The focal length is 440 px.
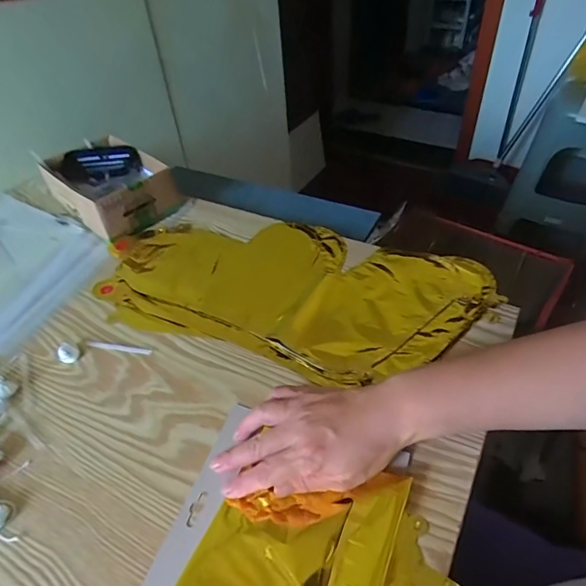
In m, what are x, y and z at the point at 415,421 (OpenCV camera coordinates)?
(0.093, 0.098, 0.334)

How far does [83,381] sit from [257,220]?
0.316 metres

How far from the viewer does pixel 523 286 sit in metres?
0.939

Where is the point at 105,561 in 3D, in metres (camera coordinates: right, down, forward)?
(-0.141, 0.203, 0.332)

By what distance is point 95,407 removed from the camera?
1.413 feet

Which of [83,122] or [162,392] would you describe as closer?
[162,392]

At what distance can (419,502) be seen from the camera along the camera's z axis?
34.2 cm

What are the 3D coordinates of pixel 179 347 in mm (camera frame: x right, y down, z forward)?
(-124, 60, 479)

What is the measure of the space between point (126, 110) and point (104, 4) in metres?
0.215

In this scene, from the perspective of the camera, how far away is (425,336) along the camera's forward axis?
46.1 cm

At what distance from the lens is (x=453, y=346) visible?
1.482 feet

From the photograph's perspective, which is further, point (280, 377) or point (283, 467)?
point (280, 377)

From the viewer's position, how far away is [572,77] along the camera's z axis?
212.0 cm

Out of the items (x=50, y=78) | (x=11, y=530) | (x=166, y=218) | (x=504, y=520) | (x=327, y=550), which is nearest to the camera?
(x=327, y=550)

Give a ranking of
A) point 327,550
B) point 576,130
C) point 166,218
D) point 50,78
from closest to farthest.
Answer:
point 327,550 → point 166,218 → point 50,78 → point 576,130

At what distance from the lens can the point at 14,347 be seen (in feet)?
1.642

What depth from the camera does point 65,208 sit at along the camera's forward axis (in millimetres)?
697

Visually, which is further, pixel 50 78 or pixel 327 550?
pixel 50 78

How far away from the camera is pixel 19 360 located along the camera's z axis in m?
0.482

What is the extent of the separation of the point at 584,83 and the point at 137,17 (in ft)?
7.472

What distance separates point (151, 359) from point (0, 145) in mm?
790

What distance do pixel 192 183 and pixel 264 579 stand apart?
2.035 ft

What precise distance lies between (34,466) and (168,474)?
0.124m
